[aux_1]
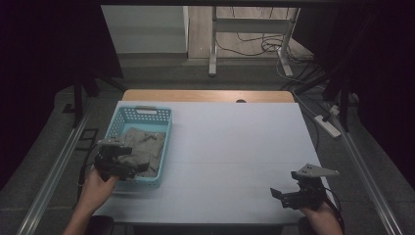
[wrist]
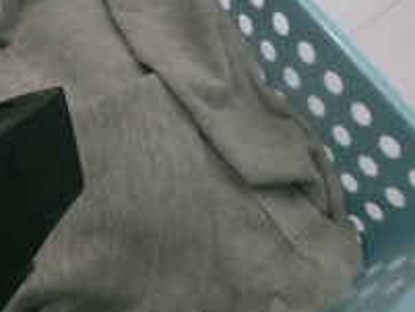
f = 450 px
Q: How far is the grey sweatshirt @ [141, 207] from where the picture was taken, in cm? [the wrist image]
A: 14 centimeters
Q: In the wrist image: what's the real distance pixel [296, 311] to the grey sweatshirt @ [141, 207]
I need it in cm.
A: 6 centimeters
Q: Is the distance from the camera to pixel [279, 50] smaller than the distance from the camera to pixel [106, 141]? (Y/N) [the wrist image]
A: N
